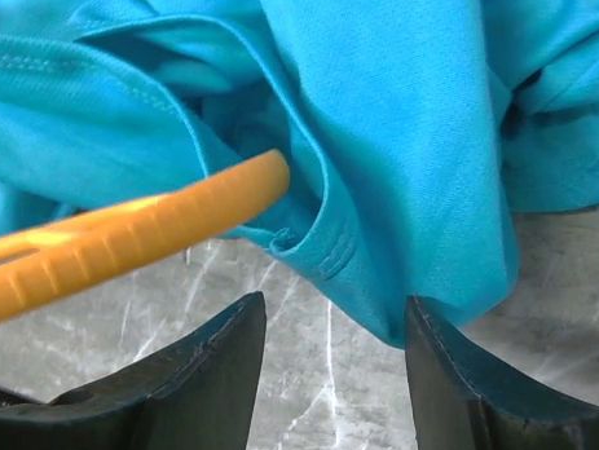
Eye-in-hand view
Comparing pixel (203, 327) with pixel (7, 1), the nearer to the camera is pixel (203, 327).
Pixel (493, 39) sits 0.168m from the camera.
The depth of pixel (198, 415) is 0.088m.
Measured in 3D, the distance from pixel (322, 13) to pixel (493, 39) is 0.060m.
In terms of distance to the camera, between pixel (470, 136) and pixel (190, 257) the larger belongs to pixel (190, 257).
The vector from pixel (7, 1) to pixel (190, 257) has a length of 0.134m.
